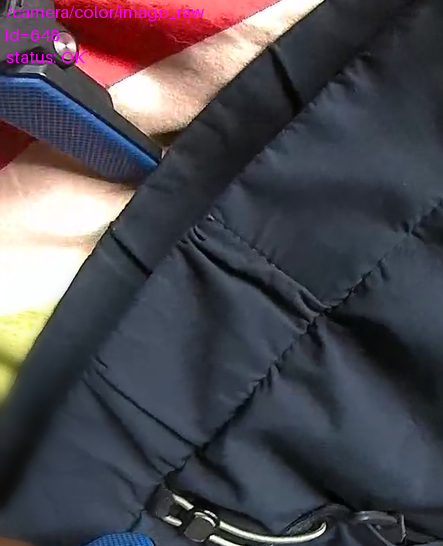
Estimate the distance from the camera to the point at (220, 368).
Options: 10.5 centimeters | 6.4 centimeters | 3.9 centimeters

10.5 centimeters

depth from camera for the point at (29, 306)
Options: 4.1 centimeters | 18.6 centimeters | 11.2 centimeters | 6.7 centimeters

11.2 centimeters

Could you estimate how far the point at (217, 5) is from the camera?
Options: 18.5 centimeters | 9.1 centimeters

9.1 centimeters

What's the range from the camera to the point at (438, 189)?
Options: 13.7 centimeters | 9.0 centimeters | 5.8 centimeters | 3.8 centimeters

9.0 centimeters

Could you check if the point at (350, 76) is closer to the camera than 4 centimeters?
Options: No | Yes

No

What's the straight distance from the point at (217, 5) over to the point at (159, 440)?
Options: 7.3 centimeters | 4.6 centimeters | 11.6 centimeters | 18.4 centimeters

11.6 centimeters

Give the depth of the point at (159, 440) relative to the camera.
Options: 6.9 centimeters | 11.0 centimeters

11.0 centimeters

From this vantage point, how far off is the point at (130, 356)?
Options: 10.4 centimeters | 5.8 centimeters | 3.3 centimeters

10.4 centimeters

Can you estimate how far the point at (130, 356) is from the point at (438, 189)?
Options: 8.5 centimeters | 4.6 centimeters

8.5 centimeters

